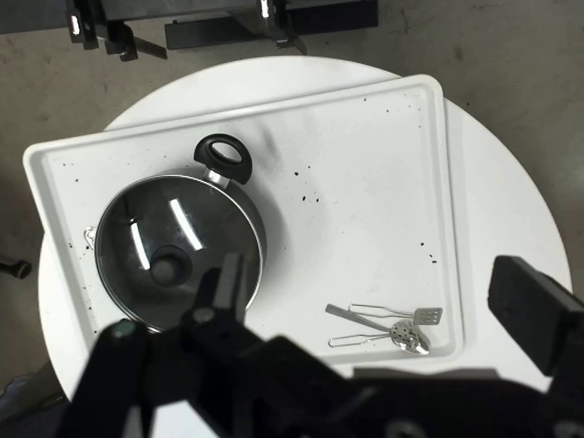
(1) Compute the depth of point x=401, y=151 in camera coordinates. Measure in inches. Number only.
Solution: 26.0
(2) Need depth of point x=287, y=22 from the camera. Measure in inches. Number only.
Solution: 20.7
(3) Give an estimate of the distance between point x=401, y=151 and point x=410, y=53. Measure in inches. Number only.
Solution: 31.3
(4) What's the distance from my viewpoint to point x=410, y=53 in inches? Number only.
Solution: 52.3
